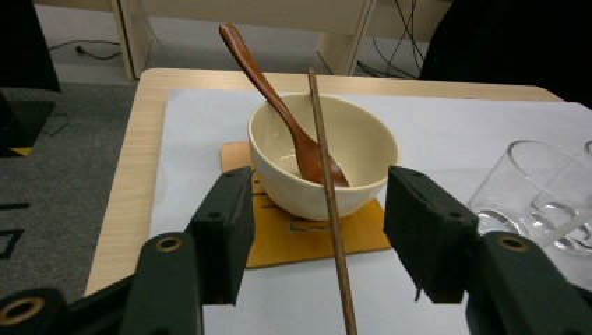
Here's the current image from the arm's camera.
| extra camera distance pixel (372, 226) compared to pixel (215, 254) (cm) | 18.9 |
